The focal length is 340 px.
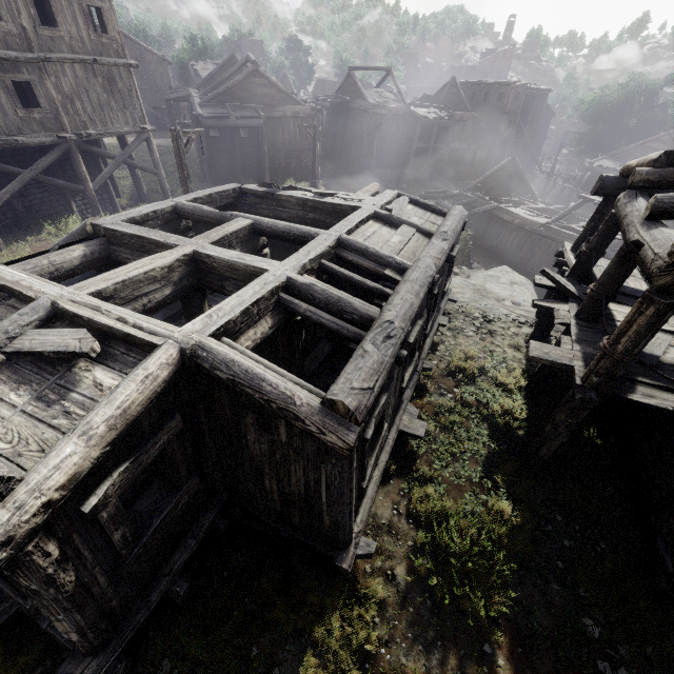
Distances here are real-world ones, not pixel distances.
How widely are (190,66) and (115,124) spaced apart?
4037 cm

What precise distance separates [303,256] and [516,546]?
6410mm

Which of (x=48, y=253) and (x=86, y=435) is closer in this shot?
(x=86, y=435)

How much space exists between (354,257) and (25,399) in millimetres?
5833

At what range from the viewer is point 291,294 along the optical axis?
19.3ft

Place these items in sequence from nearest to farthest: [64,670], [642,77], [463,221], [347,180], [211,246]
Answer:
[64,670]
[211,246]
[463,221]
[347,180]
[642,77]

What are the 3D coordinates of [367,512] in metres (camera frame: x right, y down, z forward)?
(0.51, 2.97, 5.70)

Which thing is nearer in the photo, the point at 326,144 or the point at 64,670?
the point at 64,670

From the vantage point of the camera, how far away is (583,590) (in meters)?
5.38

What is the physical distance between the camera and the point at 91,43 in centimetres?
1557

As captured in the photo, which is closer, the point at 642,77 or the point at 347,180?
the point at 347,180

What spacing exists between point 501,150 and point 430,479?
53.5m

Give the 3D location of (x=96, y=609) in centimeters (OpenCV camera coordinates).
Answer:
(-277, 314, 388)

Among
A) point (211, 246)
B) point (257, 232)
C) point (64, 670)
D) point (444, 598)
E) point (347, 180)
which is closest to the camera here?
point (64, 670)

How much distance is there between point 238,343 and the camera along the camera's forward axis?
195 inches

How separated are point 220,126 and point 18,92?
1207 centimetres

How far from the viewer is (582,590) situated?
17.6 feet

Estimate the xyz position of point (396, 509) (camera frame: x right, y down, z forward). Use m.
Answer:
(1.13, 3.26, 6.38)

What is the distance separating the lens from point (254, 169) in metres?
29.1

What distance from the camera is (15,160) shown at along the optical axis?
1572cm

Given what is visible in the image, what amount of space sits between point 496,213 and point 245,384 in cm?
2919

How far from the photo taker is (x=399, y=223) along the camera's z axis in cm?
890

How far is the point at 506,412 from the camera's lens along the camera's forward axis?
27.7ft
